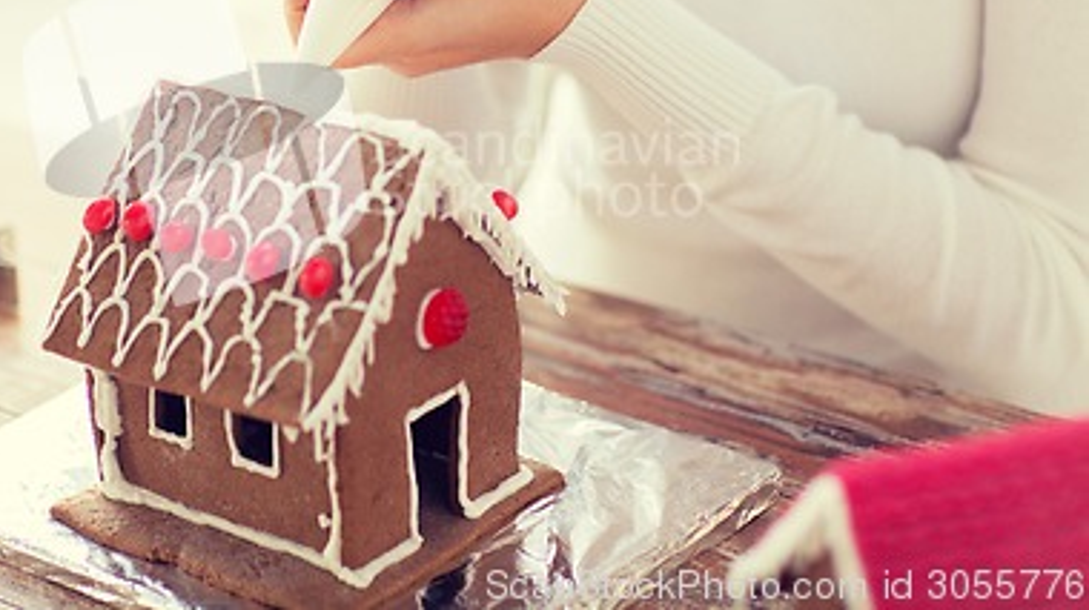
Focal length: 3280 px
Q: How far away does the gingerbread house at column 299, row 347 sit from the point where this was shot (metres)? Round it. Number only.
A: 1.38
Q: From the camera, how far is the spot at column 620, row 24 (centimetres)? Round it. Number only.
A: 164
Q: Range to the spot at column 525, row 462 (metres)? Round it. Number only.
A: 1.53
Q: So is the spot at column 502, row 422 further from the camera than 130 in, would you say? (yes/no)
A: no
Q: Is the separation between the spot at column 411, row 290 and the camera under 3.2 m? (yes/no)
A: yes
